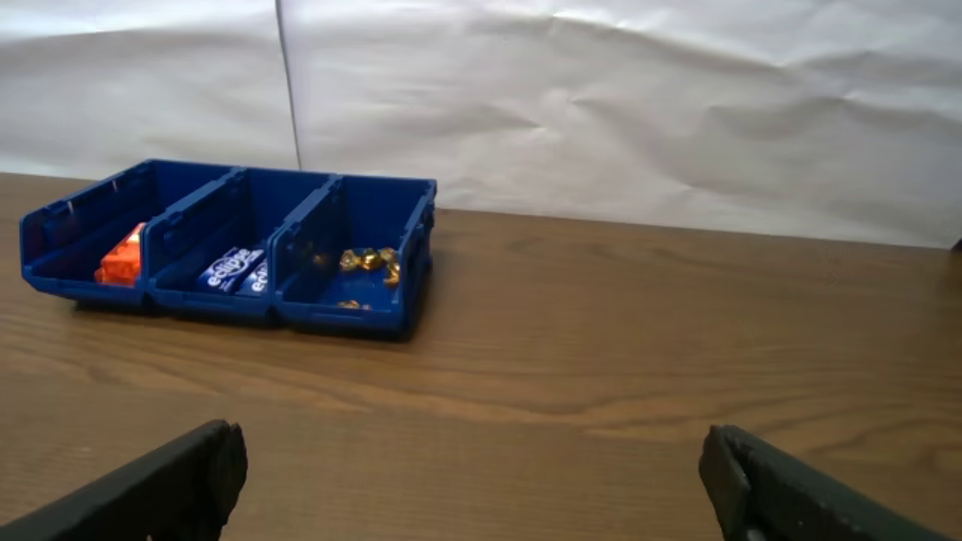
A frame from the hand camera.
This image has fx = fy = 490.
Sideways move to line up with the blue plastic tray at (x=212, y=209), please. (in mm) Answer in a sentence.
The lateral move that lines the hand up with the blue plastic tray at (x=212, y=209) is 241 mm to the left.
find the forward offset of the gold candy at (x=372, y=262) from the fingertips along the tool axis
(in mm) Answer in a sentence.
Moving straight along its axis, the tool tip reaches the level of the gold candy at (x=372, y=262) after 345 mm.
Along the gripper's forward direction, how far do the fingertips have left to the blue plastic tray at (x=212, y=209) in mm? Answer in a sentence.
Measured along the approach axis, the fingertips are short of the blue plastic tray at (x=212, y=209) by 331 mm.
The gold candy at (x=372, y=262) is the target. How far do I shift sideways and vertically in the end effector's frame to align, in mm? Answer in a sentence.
The sideways and vertical offset from the gripper's axis to the gold candy at (x=372, y=262) is 108 mm to the left and 138 mm down.
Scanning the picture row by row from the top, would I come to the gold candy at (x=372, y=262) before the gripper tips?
Yes.
